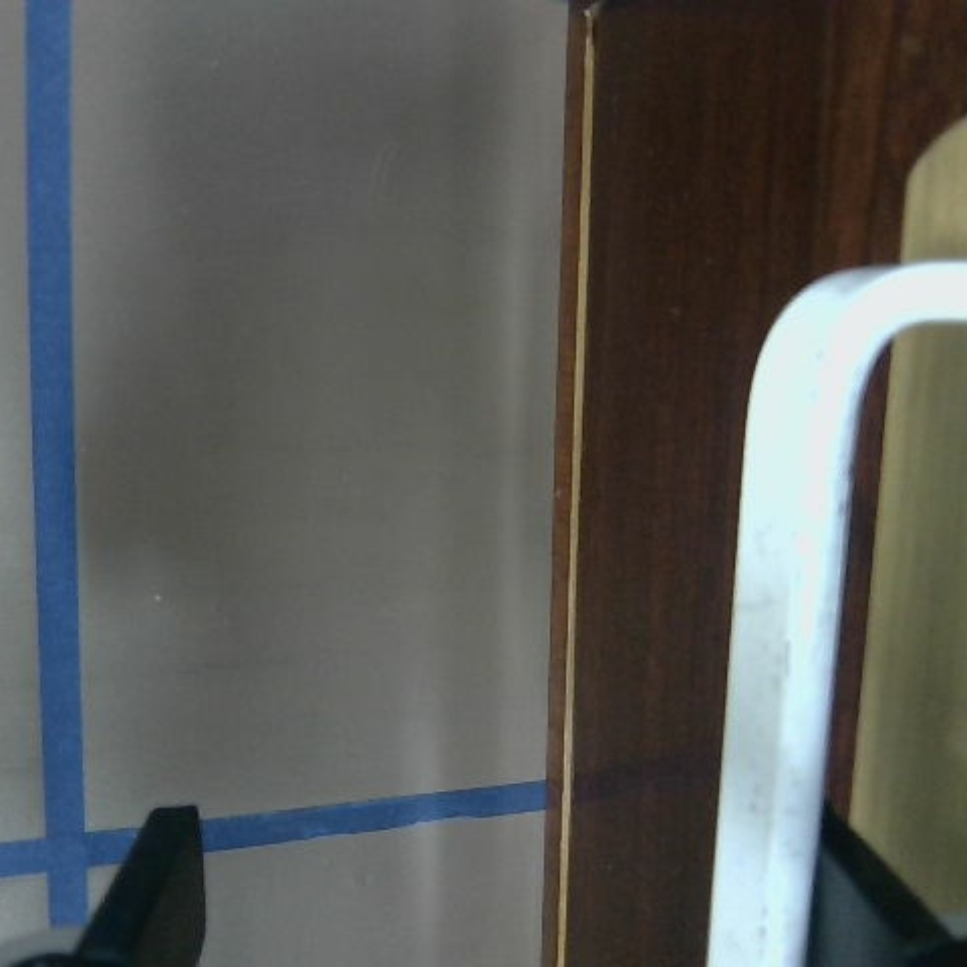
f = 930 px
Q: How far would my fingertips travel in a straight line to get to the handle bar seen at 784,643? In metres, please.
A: roughly 0.063 m
